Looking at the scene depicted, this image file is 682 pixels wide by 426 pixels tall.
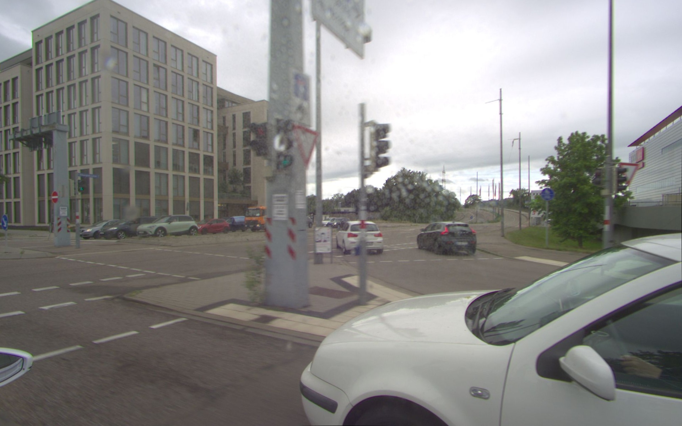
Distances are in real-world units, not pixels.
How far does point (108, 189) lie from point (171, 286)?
137ft

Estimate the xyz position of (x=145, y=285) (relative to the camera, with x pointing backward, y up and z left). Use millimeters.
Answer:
(-8165, -1493, 4594)

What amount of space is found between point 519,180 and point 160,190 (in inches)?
1845

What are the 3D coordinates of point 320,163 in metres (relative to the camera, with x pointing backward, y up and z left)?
(-12.22, 1.87, 0.73)

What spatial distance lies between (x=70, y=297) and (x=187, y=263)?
498 centimetres

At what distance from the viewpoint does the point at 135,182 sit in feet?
146

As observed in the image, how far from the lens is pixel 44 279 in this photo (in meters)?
8.59

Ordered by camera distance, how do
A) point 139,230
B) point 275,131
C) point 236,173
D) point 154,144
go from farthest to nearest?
point 236,173 → point 154,144 → point 139,230 → point 275,131

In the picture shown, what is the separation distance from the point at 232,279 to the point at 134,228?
20.7 metres

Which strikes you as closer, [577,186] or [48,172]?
[577,186]

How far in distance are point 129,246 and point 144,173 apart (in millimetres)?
33237

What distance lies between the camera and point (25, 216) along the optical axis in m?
51.1

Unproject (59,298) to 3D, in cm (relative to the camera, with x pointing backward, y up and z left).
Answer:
(-684, -149, 552)

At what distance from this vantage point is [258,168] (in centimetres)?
6773

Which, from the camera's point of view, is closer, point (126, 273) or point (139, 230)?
point (126, 273)

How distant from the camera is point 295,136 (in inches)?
222

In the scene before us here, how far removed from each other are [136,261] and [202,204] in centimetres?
4434

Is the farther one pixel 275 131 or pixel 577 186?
pixel 577 186

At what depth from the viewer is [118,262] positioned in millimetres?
11719

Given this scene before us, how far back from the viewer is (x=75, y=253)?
559 inches

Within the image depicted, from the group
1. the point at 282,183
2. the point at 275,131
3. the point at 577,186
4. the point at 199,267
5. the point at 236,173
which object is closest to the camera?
the point at 275,131

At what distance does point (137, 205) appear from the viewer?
45.5 m

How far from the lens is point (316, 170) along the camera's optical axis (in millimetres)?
12209
